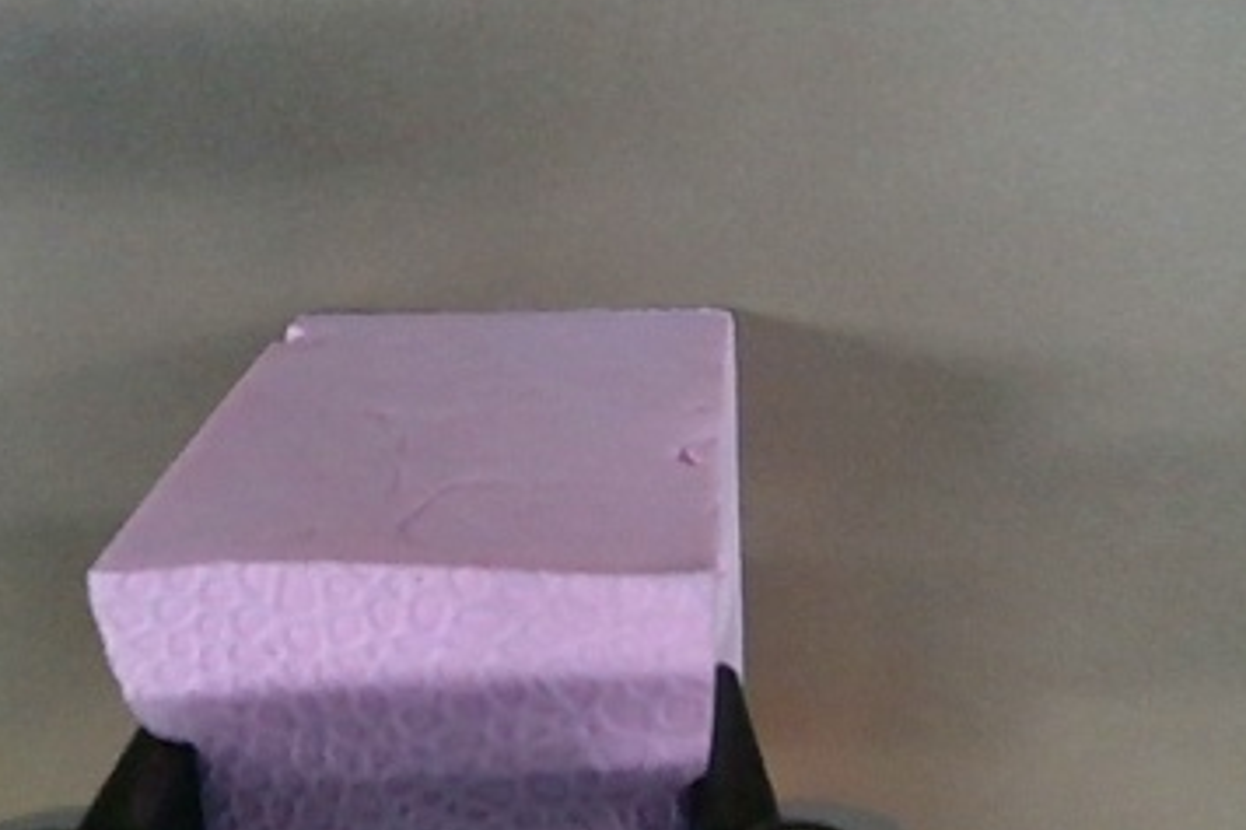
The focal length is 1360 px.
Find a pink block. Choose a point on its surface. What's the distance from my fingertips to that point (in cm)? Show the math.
Where the fingertips would meet: at (454, 723), depth: about 16.4 cm
Pink block: at (421, 590), depth: about 12.2 cm
Ahead = object depth - fingertip depth = 12.2 - 16.4 = -4.2 cm
Right of the fingertips: about 0.0 cm
Down from the fingertips: about -2.7 cm
Straight-line distance = sqrt(ahead^2 + right^2 + down^2) = sqrt((-4.2)^2 + 0.0^2 + (-2.7)^2) = 5.0 cm
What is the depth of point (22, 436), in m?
0.201
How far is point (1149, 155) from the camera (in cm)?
16.0
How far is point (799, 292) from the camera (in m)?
0.173
